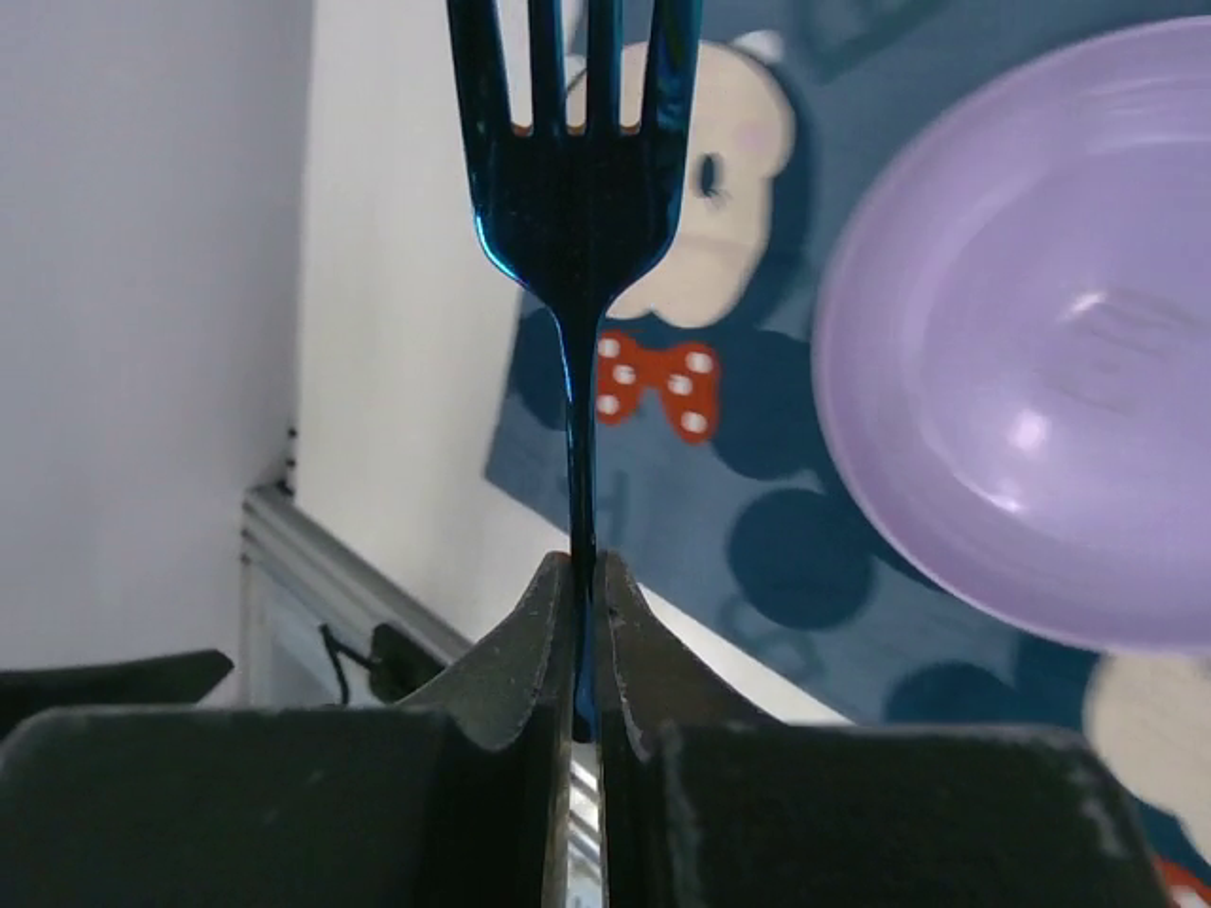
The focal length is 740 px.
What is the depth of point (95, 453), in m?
0.566
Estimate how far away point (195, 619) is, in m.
0.706
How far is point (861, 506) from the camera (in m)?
0.296
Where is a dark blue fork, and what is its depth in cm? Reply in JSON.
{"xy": [578, 207], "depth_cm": 9.7}
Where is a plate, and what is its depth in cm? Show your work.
Location: (1011, 339)
Opposite edges: (1012, 72), (1012, 623)
Size in the image = 623 - 72 = 551 px
Real size ~ 18.9 cm
Depth = focal length * real size / size in the image = 740 * 18.9 / 551 = 25.4 cm
